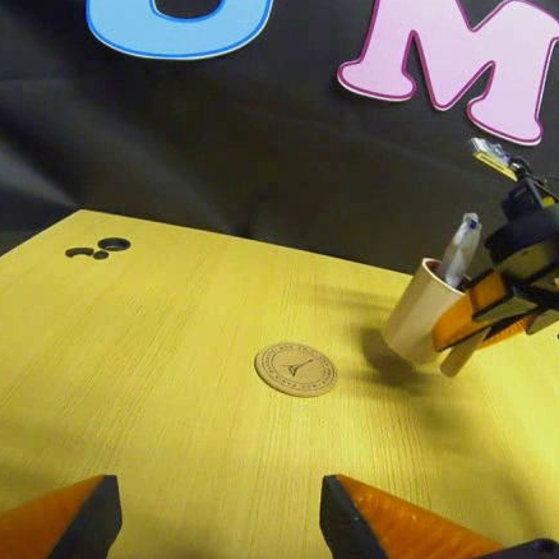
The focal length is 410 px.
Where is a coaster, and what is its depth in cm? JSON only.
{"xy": [292, 366], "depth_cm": 43.1}
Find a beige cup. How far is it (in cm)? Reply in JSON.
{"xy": [428, 296], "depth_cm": 37.7}
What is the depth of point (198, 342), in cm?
44.9
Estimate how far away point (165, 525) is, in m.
0.244
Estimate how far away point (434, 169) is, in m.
0.572
